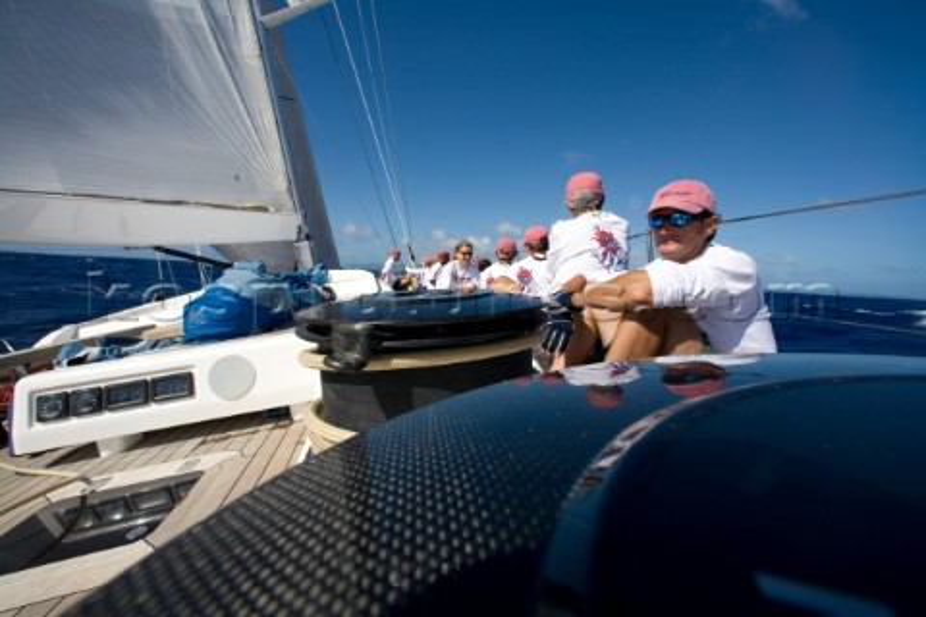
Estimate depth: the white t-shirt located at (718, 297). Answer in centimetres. It's about 150.7cm away.
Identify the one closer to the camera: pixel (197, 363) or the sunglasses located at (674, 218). The sunglasses located at (674, 218) is nearer the lens.
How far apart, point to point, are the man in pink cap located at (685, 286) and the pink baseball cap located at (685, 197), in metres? That's roughly 0.277m.
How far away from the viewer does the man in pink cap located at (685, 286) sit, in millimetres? That's 1497mm.
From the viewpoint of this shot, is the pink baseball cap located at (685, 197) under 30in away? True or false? false
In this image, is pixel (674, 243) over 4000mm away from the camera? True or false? false
